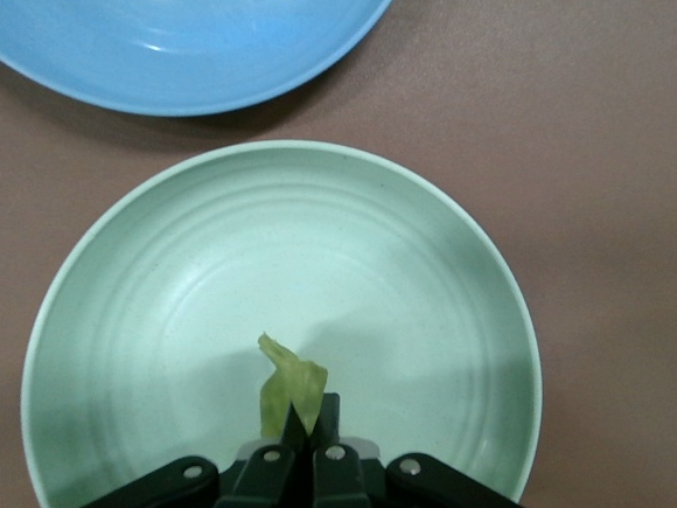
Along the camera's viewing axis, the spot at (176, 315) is 7 inches out.
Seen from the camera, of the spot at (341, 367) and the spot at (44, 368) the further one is the spot at (341, 367).
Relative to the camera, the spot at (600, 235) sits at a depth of 8 inches.
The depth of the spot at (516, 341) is 7 inches.
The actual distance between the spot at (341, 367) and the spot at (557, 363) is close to 4 inches.
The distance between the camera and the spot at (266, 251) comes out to 7 inches.
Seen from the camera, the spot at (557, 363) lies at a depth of 8 inches.
